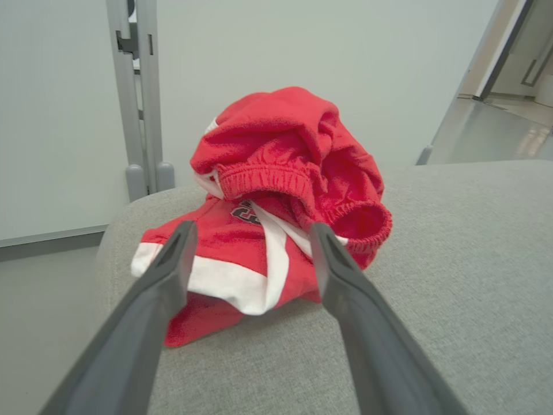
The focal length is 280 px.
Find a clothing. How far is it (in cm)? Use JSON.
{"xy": [289, 190], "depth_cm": 17.2}
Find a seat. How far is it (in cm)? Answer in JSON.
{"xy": [478, 277], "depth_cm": 26.5}
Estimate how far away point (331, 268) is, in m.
0.085
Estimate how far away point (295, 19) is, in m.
0.597
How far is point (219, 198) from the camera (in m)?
0.229
